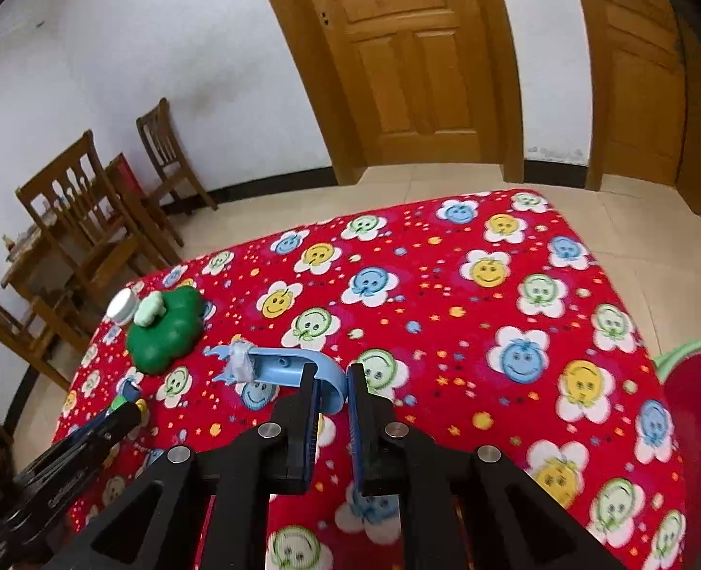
Question: What is the depth value of point [289, 544]?
Answer: approx. 10.3 centimeters

Question: I'm checking: point [323, 331] further than 10 centimeters from the camera?
Answer: yes

Question: How much distance separates the camera from point [245, 57]?
Answer: approx. 110.6 centimeters

Question: Is point [163, 106] located more distant from the camera compared to point [225, 431]?
Answer: yes

